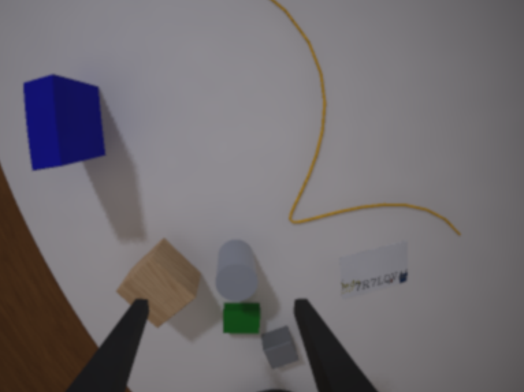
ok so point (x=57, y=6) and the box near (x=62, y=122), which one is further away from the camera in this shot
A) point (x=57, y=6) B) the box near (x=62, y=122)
A

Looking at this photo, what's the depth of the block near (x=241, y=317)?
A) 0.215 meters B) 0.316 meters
B

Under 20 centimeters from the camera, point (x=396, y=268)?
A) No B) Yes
A

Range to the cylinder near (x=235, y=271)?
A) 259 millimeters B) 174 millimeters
A

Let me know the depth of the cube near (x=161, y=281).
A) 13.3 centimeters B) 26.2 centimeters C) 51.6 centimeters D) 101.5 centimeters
B

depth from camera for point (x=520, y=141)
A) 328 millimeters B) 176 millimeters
A

